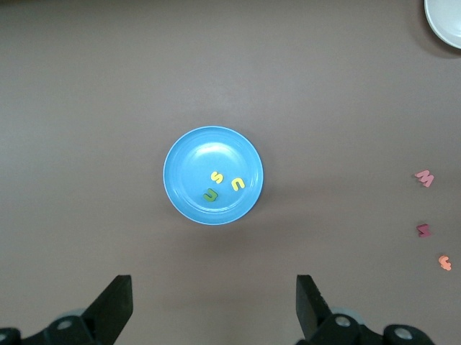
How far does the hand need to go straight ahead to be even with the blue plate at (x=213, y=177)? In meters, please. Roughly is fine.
About 0.41 meters.
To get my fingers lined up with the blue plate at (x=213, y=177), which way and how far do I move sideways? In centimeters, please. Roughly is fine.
Left: 3 centimeters.
